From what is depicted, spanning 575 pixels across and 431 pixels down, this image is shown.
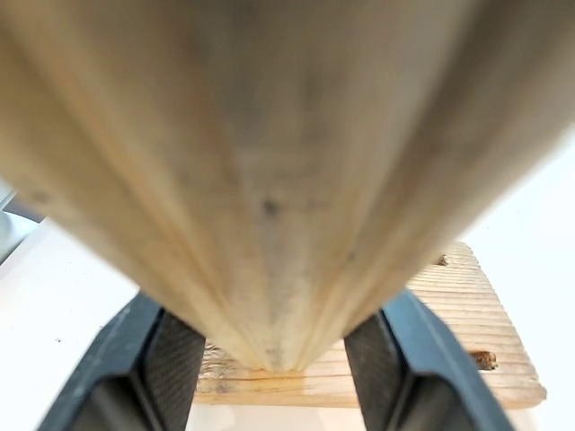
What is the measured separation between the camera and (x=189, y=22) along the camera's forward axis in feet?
0.10

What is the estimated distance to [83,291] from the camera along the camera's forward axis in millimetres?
202

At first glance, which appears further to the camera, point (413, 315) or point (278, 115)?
point (413, 315)

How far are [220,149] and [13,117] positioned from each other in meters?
0.03

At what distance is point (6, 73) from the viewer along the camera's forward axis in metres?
0.03

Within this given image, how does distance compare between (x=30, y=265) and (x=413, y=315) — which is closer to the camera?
(x=413, y=315)

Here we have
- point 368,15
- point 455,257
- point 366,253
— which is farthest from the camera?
point 455,257

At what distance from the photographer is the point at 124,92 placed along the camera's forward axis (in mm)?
33

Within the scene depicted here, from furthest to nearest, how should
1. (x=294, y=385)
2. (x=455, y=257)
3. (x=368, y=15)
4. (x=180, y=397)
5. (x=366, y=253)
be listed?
(x=455, y=257)
(x=294, y=385)
(x=180, y=397)
(x=366, y=253)
(x=368, y=15)

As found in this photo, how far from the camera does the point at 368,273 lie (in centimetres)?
5.5

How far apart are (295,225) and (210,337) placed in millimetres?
51

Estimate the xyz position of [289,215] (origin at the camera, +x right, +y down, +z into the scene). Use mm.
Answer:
(1, -3, 43)

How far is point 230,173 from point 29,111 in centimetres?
2.6

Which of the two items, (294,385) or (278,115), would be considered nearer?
(278,115)

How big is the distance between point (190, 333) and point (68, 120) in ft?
0.19

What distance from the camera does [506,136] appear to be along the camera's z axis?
3.7 cm

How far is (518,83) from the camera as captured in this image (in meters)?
0.03

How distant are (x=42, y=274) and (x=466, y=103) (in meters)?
0.27

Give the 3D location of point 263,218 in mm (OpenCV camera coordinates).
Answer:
(-3, -2, 44)

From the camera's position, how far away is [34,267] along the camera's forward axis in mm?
210

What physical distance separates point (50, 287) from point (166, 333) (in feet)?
0.65

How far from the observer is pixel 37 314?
0.616 ft

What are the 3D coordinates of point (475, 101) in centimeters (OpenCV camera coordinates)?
(2.4, -1.6, 3.4)
